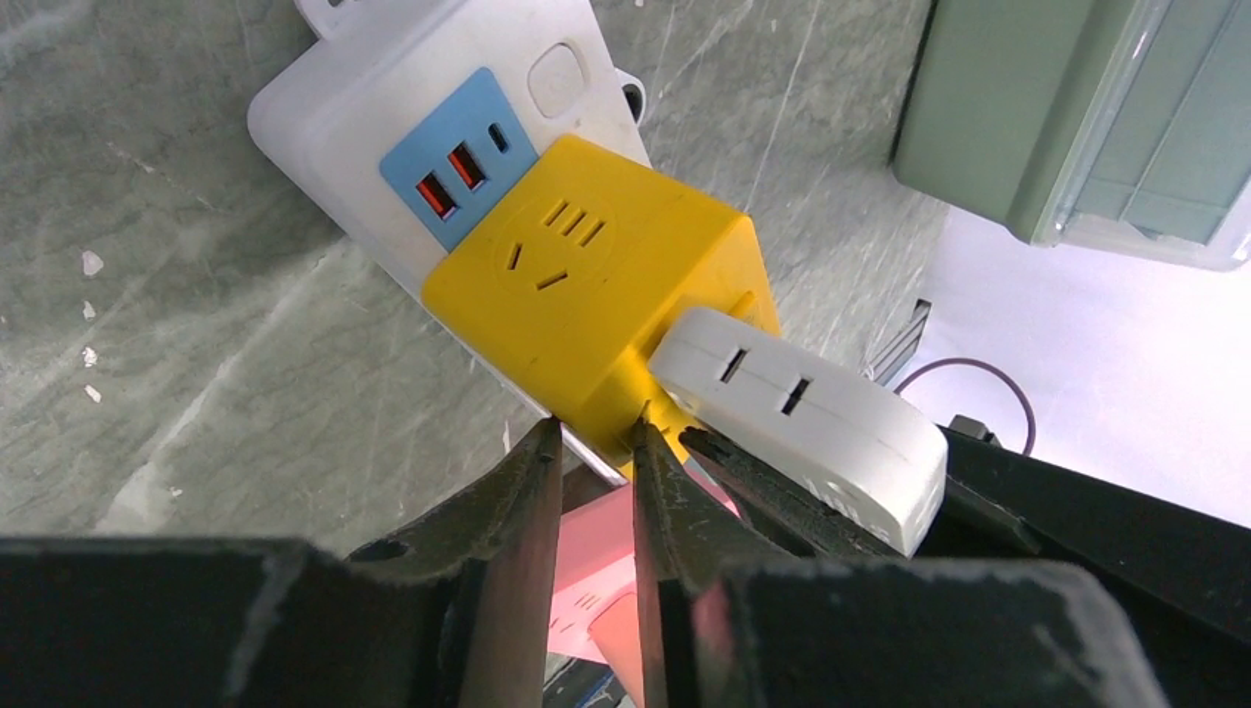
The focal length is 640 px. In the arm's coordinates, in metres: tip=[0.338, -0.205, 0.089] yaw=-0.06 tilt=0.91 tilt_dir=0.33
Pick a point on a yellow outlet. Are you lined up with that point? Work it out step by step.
Yellow outlet: at (605, 250)
Going straight down, the gripper lands at: (402, 319)
Error right in the image ~ 0.010 m
Error up in the image ~ 0.041 m
Image right, in the arm's axes = (cos(yaw), sin(yaw)) = (cos(-0.06), sin(-0.06)) = (0.998, -0.060)
Image up, in the arm's axes = (-sin(yaw), cos(yaw)) = (0.060, 0.998)
Move = error right * image right + error up * image up = 0.010 * (0.998, -0.060) + 0.041 * (0.060, 0.998) = (0.012, 0.040) m
New position = tip + move = (0.338, -0.205) + (0.012, 0.040) = (0.350, -0.165) m
Length of the move = sqrt(0.012**2 + 0.040**2) = 0.042 m
Lined up (within 0.02 m)? 0.042 >= 0.02, so no
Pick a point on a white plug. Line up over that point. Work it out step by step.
White plug: at (810, 416)
Going straight down, the gripper lands at: (402, 319)
Error right in the image ~ 0.000 m
Error up in the image ~ 0.031 m (as if seen from straight overhead; perspective puts the point's pixel below the landing spot)
Image right, in the arm's axes = (cos(yaw), sin(yaw)) = (cos(-0.06), sin(-0.06)) = (0.998, -0.060)
Image up, in the arm's axes = (-sin(yaw), cos(yaw)) = (0.060, 0.998)
Move = error right * image right + error up * image up = 0.000 * (0.998, -0.060) + 0.031 * (0.060, 0.998) = (0.002, 0.031) m
New position = tip + move = (0.338, -0.205) + (0.002, 0.031) = (0.340, -0.174) m
Length of the move = sqrt(0.002**2 + 0.031**2) = 0.031 m
Lined up to begin with (within 0.02 m)? 0.031 >= 0.02, so no
